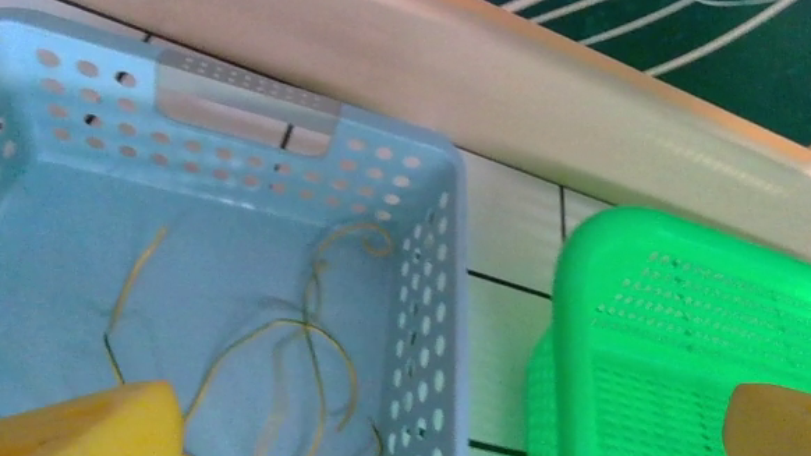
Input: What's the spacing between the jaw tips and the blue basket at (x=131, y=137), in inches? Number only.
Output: 9.3
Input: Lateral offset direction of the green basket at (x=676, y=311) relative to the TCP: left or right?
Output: right
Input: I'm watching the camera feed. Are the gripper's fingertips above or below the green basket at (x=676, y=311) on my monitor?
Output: below
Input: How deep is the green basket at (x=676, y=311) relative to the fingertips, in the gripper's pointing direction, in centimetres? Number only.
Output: 19.9
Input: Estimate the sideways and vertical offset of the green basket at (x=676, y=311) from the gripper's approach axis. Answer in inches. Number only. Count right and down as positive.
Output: (5.4, 5.1)
